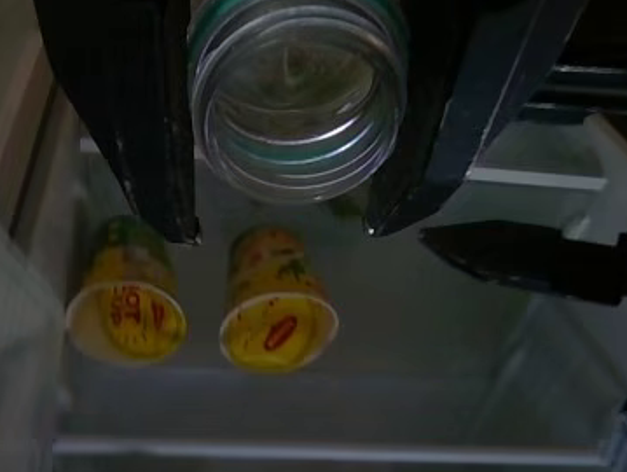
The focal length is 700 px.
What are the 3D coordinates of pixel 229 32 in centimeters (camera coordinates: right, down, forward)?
(-1.0, -2.5, 8.7)

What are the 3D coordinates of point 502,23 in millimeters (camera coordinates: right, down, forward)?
(18, -20, 74)

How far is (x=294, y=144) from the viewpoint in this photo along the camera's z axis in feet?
0.326

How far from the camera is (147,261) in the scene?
21.04 inches

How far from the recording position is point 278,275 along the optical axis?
554 millimetres

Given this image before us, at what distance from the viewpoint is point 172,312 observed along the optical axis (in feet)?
1.734

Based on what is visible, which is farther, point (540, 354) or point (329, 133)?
point (540, 354)

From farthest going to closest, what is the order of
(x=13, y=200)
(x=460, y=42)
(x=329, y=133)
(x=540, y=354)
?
(x=540, y=354)
(x=13, y=200)
(x=329, y=133)
(x=460, y=42)

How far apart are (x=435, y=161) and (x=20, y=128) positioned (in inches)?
12.08

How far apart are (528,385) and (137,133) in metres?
0.705

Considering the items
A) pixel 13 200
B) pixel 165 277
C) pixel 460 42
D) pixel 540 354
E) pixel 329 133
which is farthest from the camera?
pixel 540 354

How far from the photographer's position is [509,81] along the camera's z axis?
79mm

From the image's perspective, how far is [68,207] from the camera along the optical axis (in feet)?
1.707

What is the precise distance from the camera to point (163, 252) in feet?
1.845

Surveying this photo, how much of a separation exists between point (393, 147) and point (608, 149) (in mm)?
614

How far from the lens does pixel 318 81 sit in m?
0.096

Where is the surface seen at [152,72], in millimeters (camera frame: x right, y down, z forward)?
(-17, -17, 73)

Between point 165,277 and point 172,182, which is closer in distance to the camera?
point 172,182

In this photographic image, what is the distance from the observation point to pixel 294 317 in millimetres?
580

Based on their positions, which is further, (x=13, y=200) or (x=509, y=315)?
(x=509, y=315)

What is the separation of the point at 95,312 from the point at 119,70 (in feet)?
1.592

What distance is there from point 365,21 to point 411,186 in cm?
2.1
